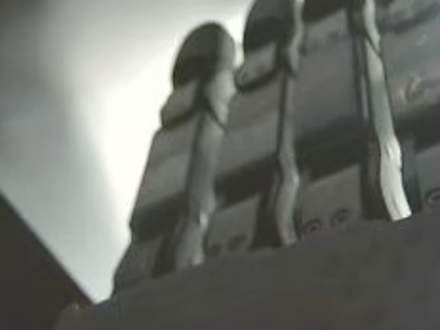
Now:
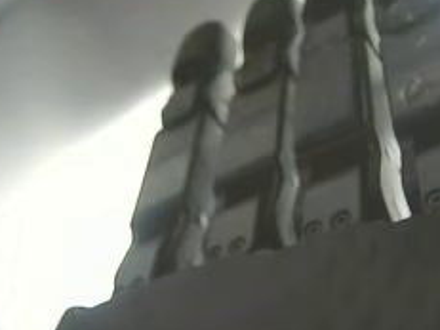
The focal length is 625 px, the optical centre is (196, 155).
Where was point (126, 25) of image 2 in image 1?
out of view
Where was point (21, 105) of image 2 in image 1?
out of view
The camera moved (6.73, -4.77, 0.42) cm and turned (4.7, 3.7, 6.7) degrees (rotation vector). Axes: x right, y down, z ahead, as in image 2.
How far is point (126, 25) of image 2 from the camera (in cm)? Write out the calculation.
Match in image 1: out of view, so can't triangulate
Depth by eye: about 41.2 cm
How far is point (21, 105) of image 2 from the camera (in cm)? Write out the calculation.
Match in image 1: out of view, so can't triangulate
Depth by eye: about 44.9 cm
